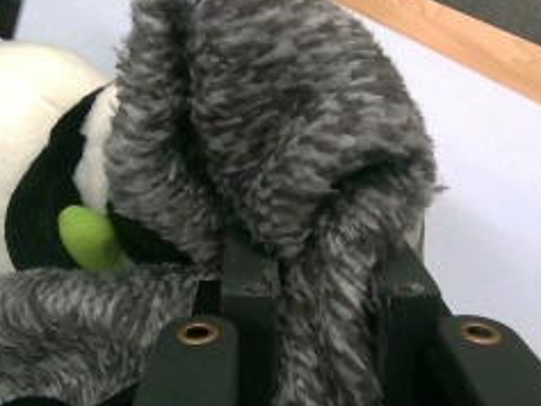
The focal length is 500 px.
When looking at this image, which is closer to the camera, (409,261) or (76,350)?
(409,261)

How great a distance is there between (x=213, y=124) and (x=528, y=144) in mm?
281

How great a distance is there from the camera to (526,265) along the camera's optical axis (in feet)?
0.865

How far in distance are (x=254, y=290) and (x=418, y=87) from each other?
1.001ft

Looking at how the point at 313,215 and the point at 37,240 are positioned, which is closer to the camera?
the point at 313,215

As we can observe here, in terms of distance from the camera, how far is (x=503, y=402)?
0.059 meters

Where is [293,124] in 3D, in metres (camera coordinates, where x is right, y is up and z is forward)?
(0.004, 0.014, 0.088)

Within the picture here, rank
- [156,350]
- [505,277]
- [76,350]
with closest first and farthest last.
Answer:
[156,350], [76,350], [505,277]

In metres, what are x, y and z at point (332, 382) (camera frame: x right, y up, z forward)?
(0.010, -0.030, 0.083)

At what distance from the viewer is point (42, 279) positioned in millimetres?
148

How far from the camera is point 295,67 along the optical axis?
0.281 feet

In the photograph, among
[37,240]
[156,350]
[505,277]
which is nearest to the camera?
[156,350]

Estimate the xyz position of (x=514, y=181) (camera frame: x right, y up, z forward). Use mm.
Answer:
(145, 13, 296)

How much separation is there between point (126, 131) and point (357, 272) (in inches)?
2.06

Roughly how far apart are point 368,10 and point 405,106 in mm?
388

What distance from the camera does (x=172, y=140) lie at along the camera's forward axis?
0.100 meters

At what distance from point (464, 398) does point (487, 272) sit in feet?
0.724

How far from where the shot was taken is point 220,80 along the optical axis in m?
0.086

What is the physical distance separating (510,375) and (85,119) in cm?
15.1

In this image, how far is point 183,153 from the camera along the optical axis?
0.339 ft

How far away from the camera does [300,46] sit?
8.5 centimetres

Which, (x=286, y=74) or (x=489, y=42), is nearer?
(x=286, y=74)

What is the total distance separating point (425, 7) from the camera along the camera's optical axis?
436 millimetres
